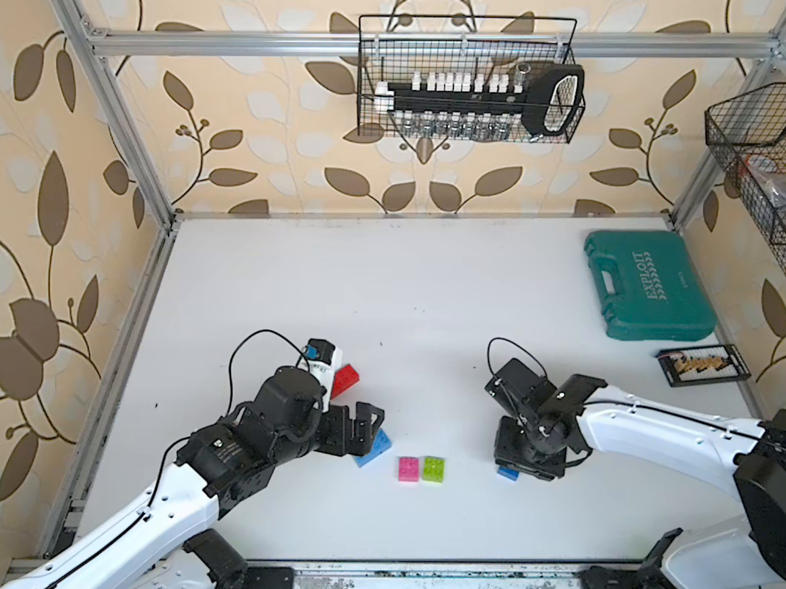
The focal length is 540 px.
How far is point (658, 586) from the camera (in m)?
0.653
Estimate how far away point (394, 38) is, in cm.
92.5
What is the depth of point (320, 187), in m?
1.201
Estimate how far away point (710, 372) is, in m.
0.953
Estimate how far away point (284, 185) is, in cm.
119.8
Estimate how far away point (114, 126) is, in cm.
104.9
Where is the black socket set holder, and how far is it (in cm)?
(542, 99), 84.8 cm
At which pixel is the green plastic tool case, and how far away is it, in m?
(649, 283), 1.044 m
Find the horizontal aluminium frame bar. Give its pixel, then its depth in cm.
(90, 45), 93.4 cm
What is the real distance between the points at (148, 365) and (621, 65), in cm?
103.4
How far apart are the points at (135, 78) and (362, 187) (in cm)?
49.0
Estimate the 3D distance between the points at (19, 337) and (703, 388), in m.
1.117
